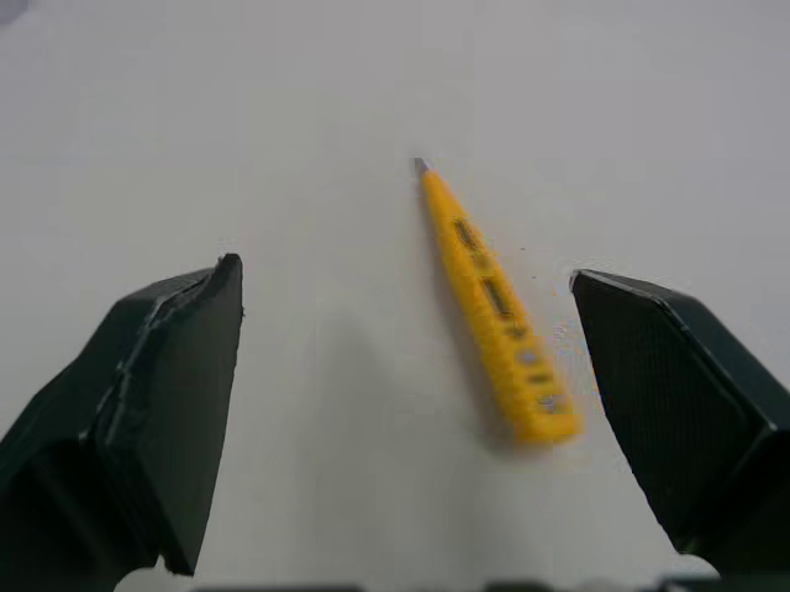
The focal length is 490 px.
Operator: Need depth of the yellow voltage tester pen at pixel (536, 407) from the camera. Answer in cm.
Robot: Estimated at 12.7 cm.
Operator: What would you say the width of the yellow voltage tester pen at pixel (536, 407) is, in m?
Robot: 0.016 m or so.
